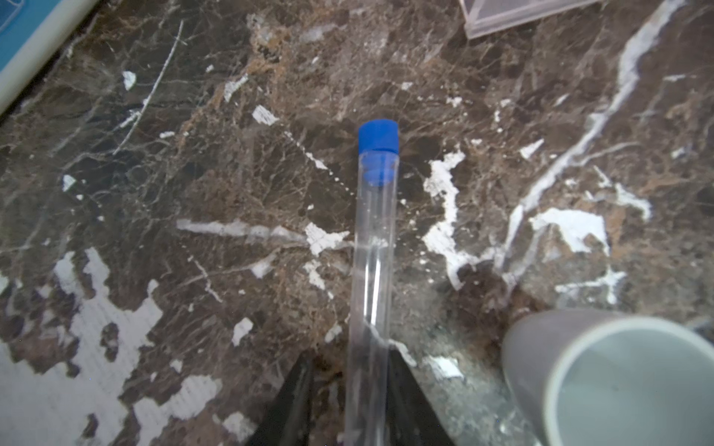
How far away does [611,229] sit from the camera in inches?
3.75

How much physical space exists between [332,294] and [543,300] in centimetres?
8.1

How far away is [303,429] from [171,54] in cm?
15.4

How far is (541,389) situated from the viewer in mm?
61

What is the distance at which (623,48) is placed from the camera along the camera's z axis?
10.0 cm

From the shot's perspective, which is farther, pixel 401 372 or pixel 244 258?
pixel 244 258

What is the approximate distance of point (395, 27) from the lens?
0.108 meters

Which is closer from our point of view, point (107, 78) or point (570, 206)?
point (570, 206)

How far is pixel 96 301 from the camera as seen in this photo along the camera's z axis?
4.30 inches

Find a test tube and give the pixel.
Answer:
[375, 231]

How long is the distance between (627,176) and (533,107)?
43 mm

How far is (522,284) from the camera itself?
0.316 feet

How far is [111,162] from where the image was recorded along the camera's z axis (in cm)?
11.4

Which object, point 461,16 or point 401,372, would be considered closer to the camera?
point 401,372

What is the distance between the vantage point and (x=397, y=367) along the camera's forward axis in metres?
0.082

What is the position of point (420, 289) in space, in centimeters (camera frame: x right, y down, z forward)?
(2.9, 2.5, 9.9)

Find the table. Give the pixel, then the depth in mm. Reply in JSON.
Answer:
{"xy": [154, 193], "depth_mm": 111}

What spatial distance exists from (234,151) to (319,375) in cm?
9.5

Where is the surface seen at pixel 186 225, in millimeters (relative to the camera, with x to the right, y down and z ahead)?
(-70, 1, 109)
